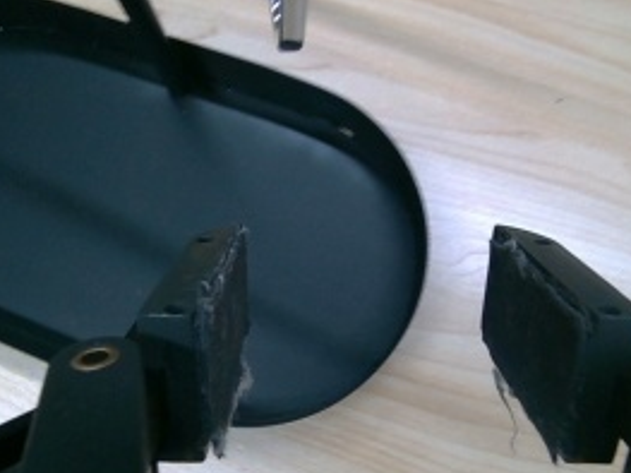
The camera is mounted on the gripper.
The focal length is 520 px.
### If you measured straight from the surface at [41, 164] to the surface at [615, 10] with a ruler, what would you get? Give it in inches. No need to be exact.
roughly 12 in

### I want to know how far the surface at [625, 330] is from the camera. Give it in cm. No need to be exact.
roughly 7 cm

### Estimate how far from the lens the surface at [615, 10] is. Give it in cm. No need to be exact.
roughly 28 cm

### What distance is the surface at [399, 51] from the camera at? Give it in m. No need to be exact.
roughly 0.28 m

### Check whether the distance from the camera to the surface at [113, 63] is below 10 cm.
nope

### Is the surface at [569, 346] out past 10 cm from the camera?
nope

